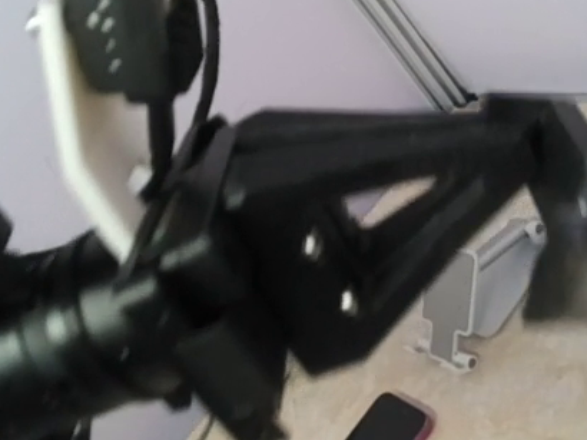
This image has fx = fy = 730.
distance from camera to the spot at <229, 86>?

roughly 817 millimeters

depth from camera for the spot at <428, 69>

roughly 915 millimeters

Give me the direct distance from the spot at <7, 313> to the spot at <156, 202>.

roughly 64 millimeters

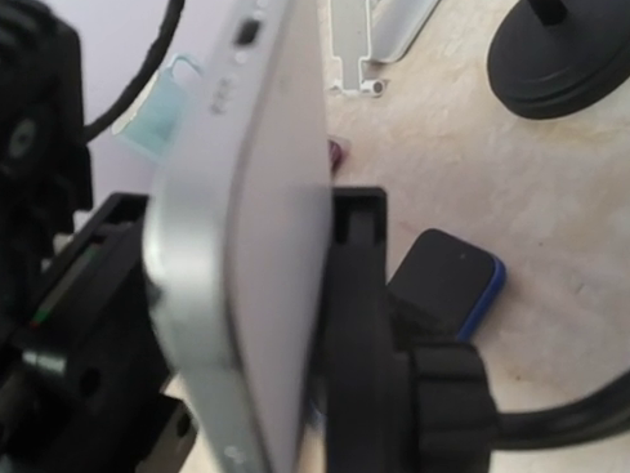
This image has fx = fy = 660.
distance from camera to the spot at <249, 151>?

roughly 62 millimeters

depth from camera for the spot at <112, 26>

roughly 727 millimeters

Give me the direct distance from the spot at <539, 462> to the spot at <290, 303>.

roughly 209 millimeters

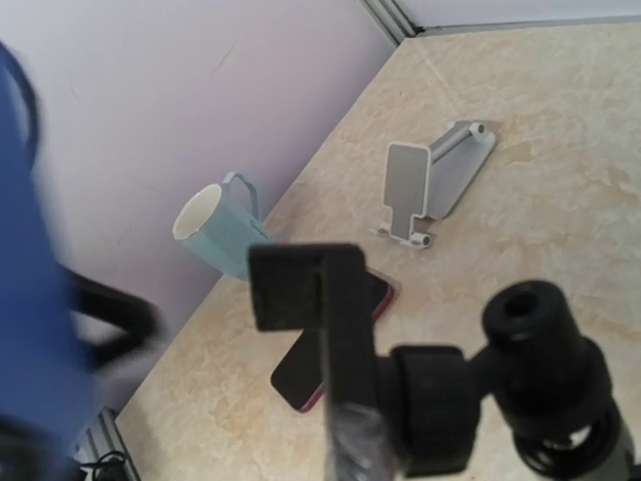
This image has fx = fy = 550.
distance from camera to the spot at <257, 166>?

roughly 795 millimeters

depth from camera for the spot at <244, 390>

roughly 571 millimeters

Give me the direct distance from the spot at <138, 221> to the spot at <120, 177>.

roughly 65 millimeters

